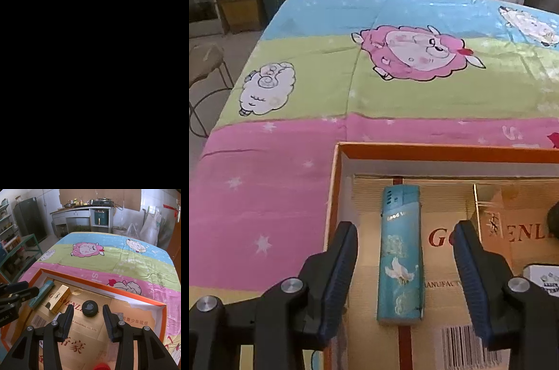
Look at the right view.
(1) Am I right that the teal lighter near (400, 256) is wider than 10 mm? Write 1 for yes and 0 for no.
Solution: 1
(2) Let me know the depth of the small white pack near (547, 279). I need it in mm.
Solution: 141 mm
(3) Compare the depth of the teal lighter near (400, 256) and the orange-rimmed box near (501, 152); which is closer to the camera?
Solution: the teal lighter
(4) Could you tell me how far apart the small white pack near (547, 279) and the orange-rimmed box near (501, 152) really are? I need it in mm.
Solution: 83 mm
